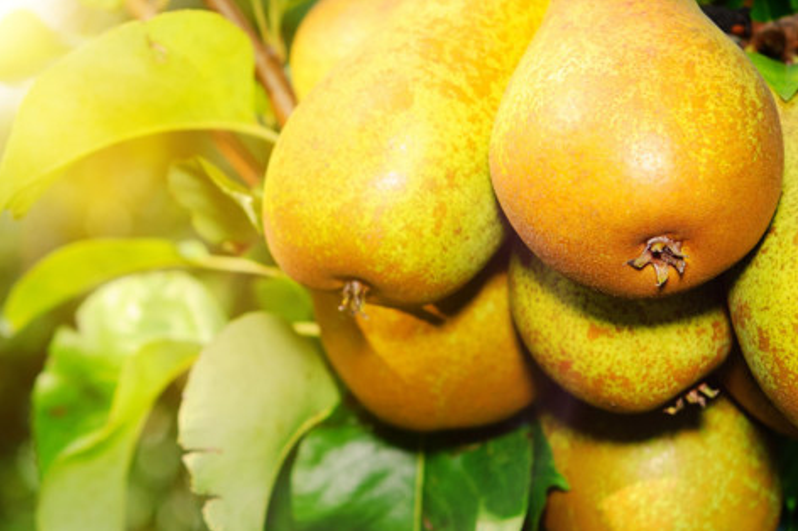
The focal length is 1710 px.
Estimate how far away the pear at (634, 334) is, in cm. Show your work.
Edges: (510, 299), (731, 350)
Physical size ≈ 4.6 cm
Apparent size = √((731 − 510)² + (350 − 299)²) = 227 px
Distance = focal length × physical size ÷ apparent size = 1710 × 4.6 ÷ 227 = 34.7 cm
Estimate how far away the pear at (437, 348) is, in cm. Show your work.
Edges: (334, 370), (520, 341)
Physical size ≈ 4.2 cm
Apparent size = √((520 − 334)² + (370 − 341)²) = 188 px
Distance = focal length × physical size ÷ apparent size = 1710 × 4.2 ÷ 188 = 38.2 cm
